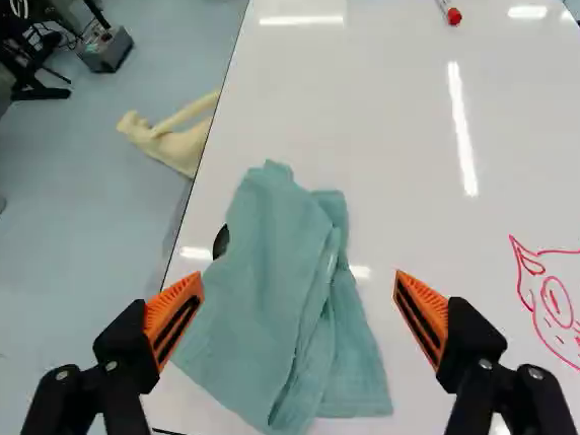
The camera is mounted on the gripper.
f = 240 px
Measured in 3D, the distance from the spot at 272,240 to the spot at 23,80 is 2.81 metres.
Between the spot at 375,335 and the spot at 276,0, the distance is 0.62 metres.
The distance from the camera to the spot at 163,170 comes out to 1.36 metres.
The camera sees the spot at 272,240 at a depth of 0.24 metres.
